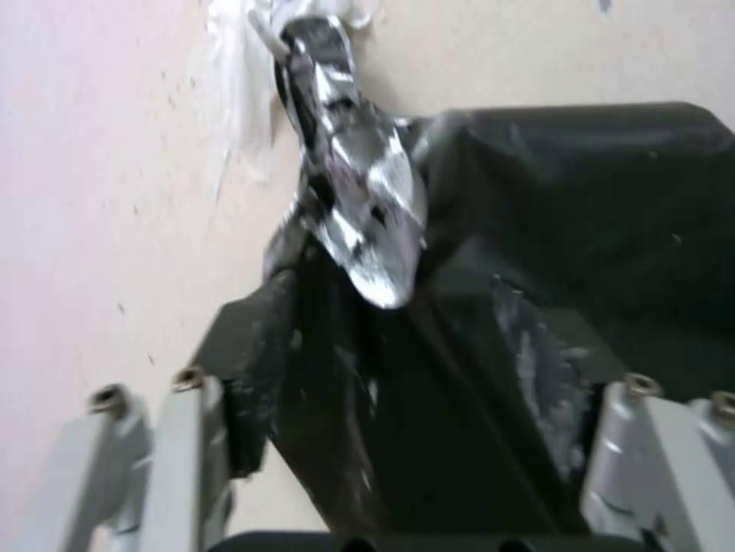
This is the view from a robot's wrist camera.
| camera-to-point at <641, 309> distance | 11.8 centimeters |
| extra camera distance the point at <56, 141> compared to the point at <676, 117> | 16.9 centimeters |
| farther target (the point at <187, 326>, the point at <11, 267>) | The point at <11, 267> |
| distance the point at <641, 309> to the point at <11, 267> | 48.7 centimeters |
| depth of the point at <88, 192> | 29.2 centimeters |
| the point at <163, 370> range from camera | 32.1 centimeters |
